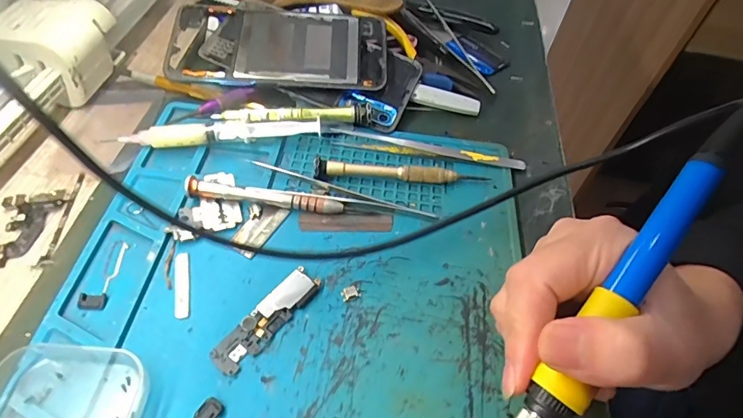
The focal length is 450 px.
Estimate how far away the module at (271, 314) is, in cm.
23.6
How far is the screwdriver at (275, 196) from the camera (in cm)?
27.7
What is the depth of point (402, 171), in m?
0.291
